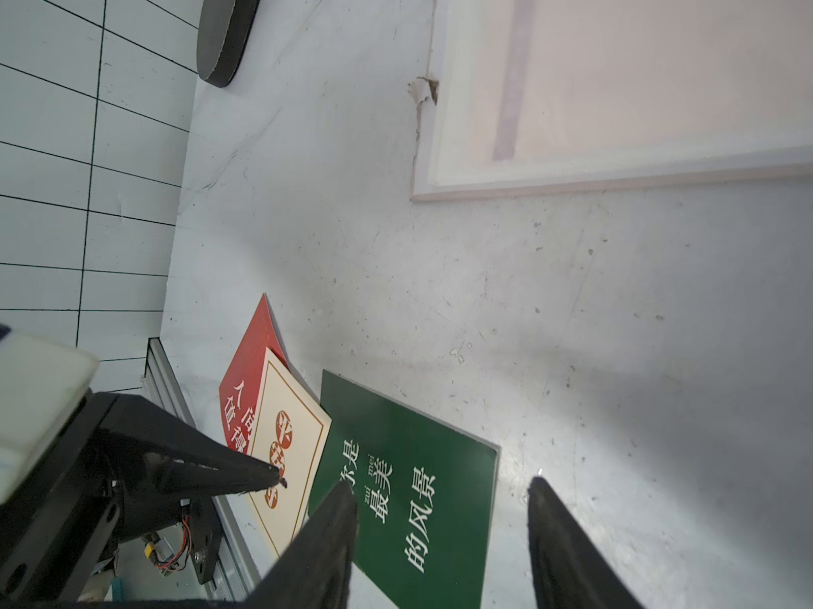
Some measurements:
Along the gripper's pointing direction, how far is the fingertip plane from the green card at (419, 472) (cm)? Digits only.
6.0
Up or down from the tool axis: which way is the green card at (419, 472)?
down
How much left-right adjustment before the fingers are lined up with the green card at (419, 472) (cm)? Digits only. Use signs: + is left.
+1.1
